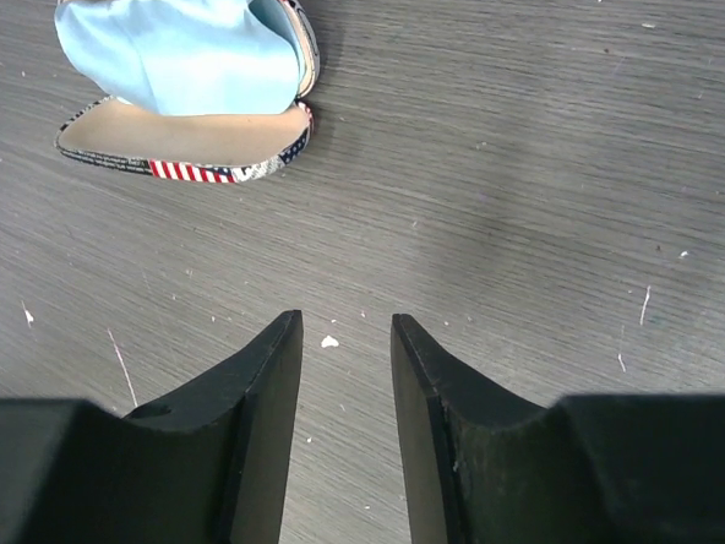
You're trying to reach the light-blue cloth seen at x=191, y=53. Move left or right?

Looks like left.

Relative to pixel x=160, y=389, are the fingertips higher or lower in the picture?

The fingertips are higher in the picture.

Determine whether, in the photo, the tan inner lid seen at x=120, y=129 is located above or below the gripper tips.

The tan inner lid seen at x=120, y=129 appears above the gripper tips in the photo.

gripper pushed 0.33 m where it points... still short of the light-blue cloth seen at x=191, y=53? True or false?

False.

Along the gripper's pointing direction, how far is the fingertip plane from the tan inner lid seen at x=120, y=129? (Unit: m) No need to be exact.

Approximately 0.15 m.

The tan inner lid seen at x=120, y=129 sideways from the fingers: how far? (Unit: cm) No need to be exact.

Estimate: 13 cm to the left.

